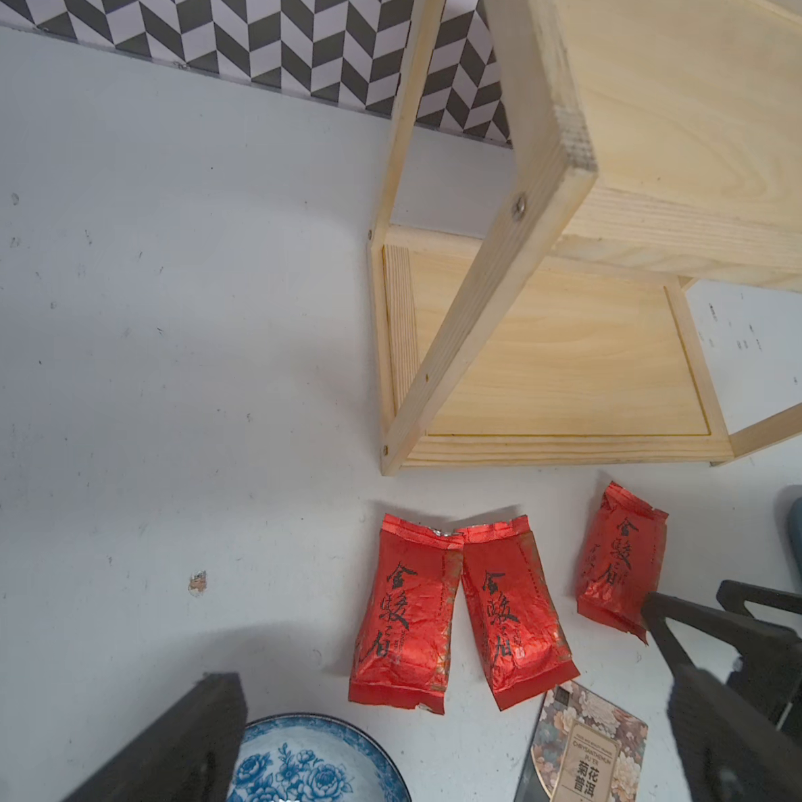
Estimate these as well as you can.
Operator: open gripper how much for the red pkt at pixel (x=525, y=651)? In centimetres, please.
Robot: About 5.2 cm
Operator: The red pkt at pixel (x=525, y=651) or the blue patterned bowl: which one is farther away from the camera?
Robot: The red pkt
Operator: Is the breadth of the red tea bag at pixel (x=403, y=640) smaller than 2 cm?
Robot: No
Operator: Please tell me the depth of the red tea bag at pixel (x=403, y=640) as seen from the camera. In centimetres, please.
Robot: About 25.6 cm
